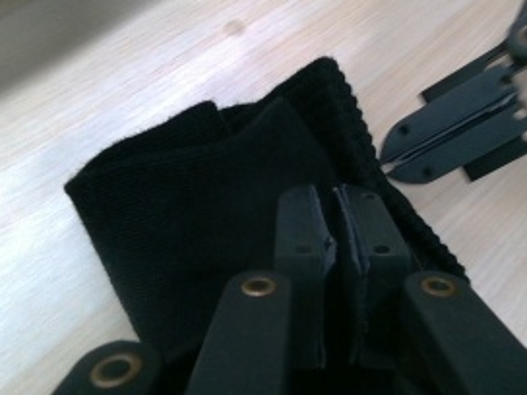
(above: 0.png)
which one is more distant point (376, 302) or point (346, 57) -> point (346, 57)
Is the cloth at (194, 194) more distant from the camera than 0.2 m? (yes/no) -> no
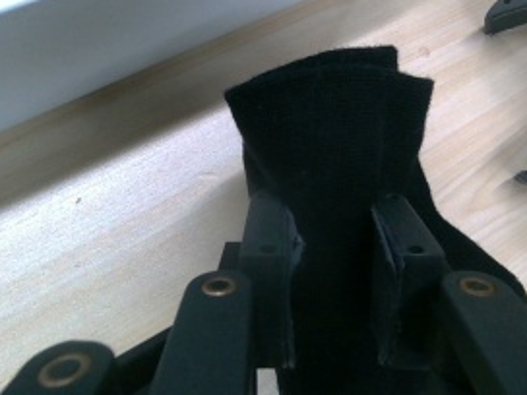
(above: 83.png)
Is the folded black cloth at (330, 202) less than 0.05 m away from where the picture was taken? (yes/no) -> no
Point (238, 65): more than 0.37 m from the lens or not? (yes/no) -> no
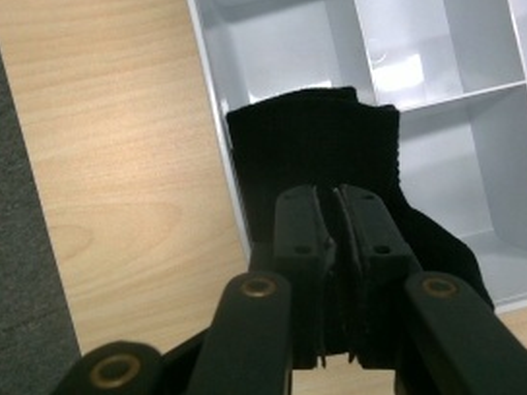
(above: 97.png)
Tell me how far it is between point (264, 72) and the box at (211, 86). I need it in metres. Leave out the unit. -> 0.082
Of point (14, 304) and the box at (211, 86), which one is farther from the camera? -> point (14, 304)
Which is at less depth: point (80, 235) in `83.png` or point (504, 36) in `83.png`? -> point (80, 235) in `83.png`
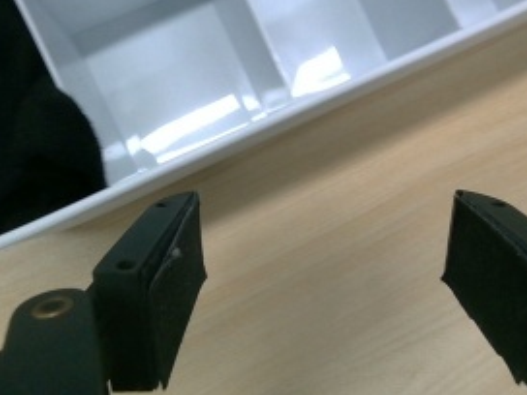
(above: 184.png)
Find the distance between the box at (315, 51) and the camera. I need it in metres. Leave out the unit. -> 0.186
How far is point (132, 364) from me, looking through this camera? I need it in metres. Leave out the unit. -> 0.071
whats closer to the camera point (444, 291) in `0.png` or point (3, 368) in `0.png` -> point (444, 291) in `0.png`
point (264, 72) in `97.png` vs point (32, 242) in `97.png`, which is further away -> point (32, 242) in `97.png`
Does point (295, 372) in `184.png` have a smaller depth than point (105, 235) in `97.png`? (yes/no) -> yes
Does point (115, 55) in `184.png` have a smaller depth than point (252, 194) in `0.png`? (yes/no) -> no
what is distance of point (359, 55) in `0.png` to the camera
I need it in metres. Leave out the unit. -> 0.147
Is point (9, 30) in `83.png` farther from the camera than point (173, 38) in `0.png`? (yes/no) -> no
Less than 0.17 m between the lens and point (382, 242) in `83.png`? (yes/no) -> yes
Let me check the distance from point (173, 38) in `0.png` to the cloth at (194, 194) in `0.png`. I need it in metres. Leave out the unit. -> 0.069
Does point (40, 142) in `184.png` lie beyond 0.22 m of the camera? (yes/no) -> no
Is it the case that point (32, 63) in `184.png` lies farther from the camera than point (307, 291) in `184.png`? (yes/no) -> no
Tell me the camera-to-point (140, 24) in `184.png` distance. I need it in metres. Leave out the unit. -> 0.178
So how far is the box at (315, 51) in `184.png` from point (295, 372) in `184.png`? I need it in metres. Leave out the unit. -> 0.142
